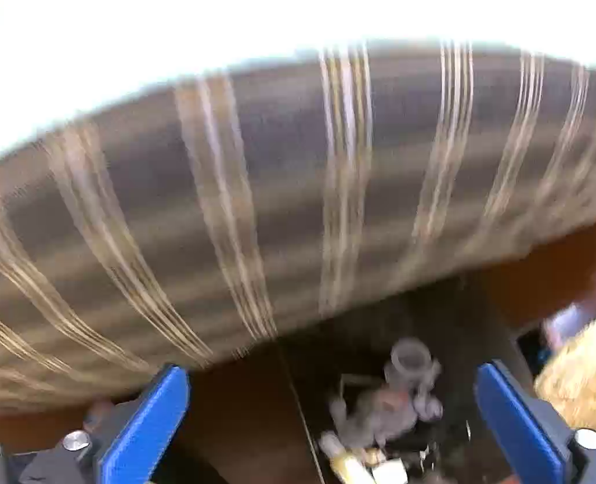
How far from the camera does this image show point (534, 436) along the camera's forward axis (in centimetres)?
6.3

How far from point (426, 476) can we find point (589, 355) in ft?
0.767

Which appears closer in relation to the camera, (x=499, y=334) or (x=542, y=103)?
(x=542, y=103)

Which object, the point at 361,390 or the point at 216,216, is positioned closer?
the point at 216,216

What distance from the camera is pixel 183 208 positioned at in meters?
0.105

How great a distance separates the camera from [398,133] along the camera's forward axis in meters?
0.109

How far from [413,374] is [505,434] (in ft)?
1.081

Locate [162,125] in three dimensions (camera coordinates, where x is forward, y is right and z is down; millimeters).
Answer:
(87, -36, -31)

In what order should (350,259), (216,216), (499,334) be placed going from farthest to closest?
(499,334)
(350,259)
(216,216)

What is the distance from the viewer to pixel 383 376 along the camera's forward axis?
1.321 feet

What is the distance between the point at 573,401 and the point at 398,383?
20.9 centimetres

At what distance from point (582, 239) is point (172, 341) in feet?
2.446

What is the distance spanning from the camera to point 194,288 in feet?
0.436

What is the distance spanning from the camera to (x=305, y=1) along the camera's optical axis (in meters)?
0.081

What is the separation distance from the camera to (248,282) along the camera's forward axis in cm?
14.2

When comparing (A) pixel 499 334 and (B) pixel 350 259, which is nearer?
(B) pixel 350 259

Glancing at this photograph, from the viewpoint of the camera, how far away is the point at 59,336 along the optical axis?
127 mm

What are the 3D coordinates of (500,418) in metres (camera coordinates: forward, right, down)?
(0.085, 0.060, 0.053)

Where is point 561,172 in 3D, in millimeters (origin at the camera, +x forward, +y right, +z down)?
(155, 143, -41)

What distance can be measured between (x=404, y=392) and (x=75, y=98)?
1.389 ft

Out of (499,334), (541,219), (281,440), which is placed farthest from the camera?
(281,440)

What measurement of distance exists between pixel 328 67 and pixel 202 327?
0.127 meters

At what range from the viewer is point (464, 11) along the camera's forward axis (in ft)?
0.297
